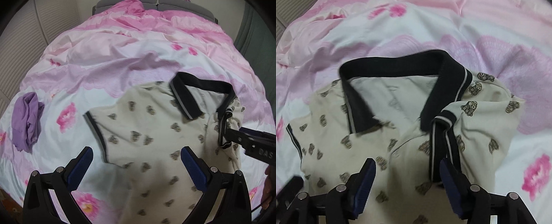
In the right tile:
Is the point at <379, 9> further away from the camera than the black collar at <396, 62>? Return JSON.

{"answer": true}

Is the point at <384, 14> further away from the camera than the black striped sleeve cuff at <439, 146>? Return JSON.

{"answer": true}

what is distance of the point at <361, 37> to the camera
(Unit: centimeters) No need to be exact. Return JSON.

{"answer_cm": 20}

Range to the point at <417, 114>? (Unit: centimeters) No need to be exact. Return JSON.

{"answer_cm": 19}

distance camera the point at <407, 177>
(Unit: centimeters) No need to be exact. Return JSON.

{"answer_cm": 17}

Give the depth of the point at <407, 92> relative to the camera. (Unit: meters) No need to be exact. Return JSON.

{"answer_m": 0.19}

